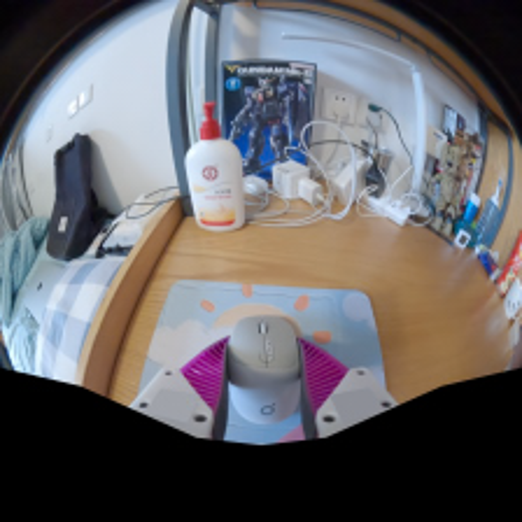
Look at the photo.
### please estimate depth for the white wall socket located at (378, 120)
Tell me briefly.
342 mm from the camera.

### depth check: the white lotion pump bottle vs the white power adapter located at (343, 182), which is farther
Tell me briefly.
The white power adapter, by depth.

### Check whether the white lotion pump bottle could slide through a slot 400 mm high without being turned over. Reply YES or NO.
YES.

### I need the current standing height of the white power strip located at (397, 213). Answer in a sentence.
I'd say 41 mm.

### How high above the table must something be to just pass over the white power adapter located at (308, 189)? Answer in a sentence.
Its top is 46 mm up.

